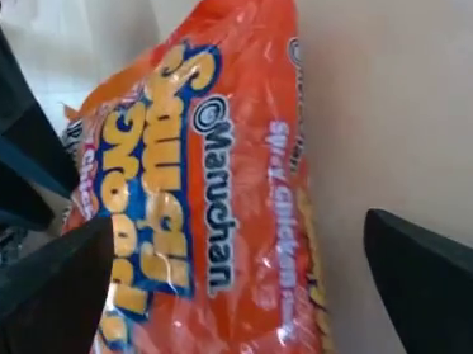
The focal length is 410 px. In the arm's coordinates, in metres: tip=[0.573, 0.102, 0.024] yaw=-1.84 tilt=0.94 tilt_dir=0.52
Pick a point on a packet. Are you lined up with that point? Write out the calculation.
Packet: at (204, 212)
Going straight down, the gripper lands at: (245, 232)
Offset right in the image: about -0.002 m
Offset up in the image: about 0.005 m
Image right, in the arm's axes = (cos(yaw), sin(yaw)) = (cos(-1.84), sin(-1.84)) = (-0.266, -0.964)
Image up, in the arm's axes = (-sin(yaw), cos(yaw)) = (0.964, -0.266)
Move = offset right * image right + offset up * image up = -0.002 * (-0.266, -0.964) + 0.005 * (0.964, -0.266) = (0.005, 0.001) m
Target = tip + move = (0.573, 0.102) + (0.005, 0.001) = (0.578, 0.103) m
Distance to move = sqrt(0.005^2 + 0.001^2) = 0.005 m
Lined up (within 0.02 m)? 0.005 < 0.02, so yes
